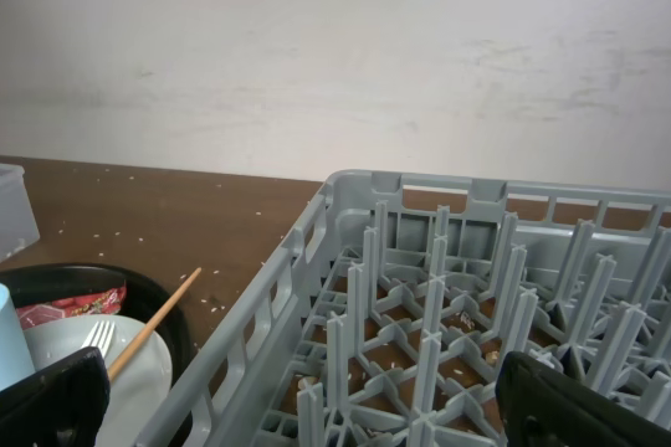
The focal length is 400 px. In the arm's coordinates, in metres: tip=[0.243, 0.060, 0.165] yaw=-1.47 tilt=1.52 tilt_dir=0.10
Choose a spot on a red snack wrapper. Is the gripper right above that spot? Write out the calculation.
Red snack wrapper: pixel (97, 303)
Where the gripper would land: below the picture
Error right in the picture ≈ -0.210 m
Error up in the picture ≈ 0.247 m
Picture right, in the arm's axes = (cos(yaw), sin(yaw)) = (cos(-1.47), sin(-1.47)) = (0.101, -0.995)
Picture up, in the arm's axes = (-sin(yaw), cos(yaw)) = (0.995, 0.101)
Move = error right × picture right + error up × picture up = -0.210 × (0.101, -0.995) + 0.247 × (0.995, 0.101) = (0.225, 0.234) m
New position = tip + move = (0.243, 0.060) + (0.225, 0.234) = (0.468, 0.294) m
Distance to move = √(0.225² + 0.234²) = 0.325 m
Lined up (within 0.02 m)? 0.325 ≥ 0.02, so no
